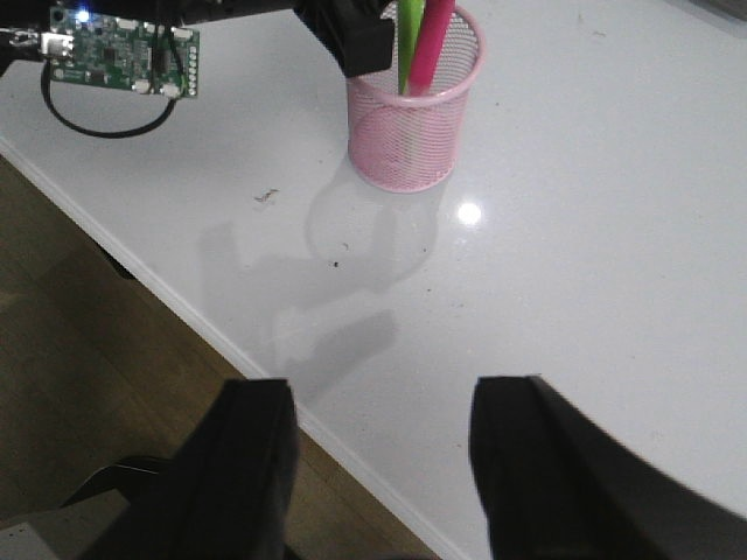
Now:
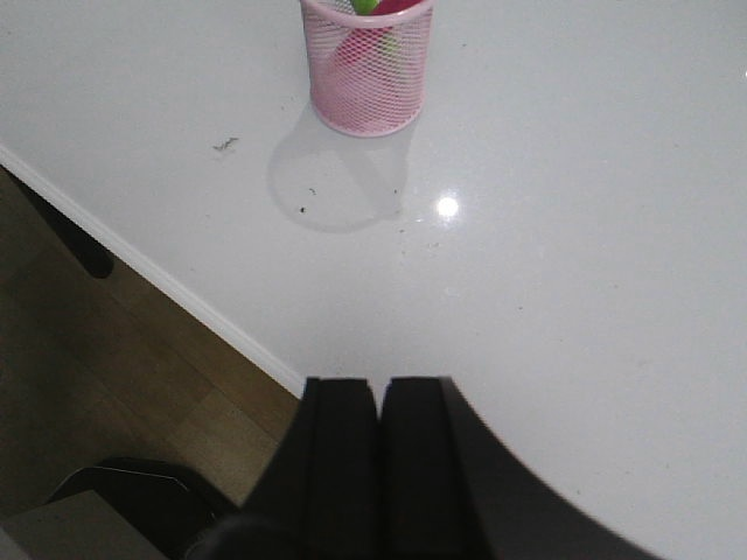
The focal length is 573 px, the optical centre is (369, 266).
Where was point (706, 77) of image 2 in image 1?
[734, 145]
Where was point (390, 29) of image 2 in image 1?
[429, 107]
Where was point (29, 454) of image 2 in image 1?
[55, 447]
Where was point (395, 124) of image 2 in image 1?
[427, 182]
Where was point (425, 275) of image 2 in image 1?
[450, 335]
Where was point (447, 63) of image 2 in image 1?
[480, 121]
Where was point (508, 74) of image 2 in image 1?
[539, 134]
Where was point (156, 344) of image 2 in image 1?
[181, 347]
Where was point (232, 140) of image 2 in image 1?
[273, 192]
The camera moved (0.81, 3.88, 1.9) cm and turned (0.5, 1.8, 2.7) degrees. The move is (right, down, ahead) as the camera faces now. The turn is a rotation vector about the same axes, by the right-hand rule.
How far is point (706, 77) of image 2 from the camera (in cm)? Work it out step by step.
Match in image 1: (734, 145)
Lens distortion: small
Without the rotation = (734, 145) rotated by (-0.5, -1.8, -2.7) degrees = (703, 136)
Disparity in y = 136 − 77 = 59 px
Pixels from centre = 136 − 266 = -130 px
Depth = (focal length × move down − pixels from centre × move ahead) / disparity = (573 × 3.88 − (-130) × 1.9) / 59 = (2223.24 − (-247)) / 59 = 2470.24 / 59 = 41.9 cm
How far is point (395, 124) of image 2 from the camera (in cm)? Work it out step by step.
Match in image 1: (427, 182)
Lens distortion: small
Without the rotation = (427, 182) rotated by (-0.5, -1.8, -2.7) degrees = (405, 185)
Disparity in y = 185 − 124 = 61 px
Pixels from centre = 185 − 266 = -81 px
Depth = (focal length × move down − pixels from centre × move ahead) / disparity = (573 × 3.88 − (-81) × 1.9) / 61 = (2223.24 − (-153.9)) / 61 = 2377.14 / 61 = 39.0 cm
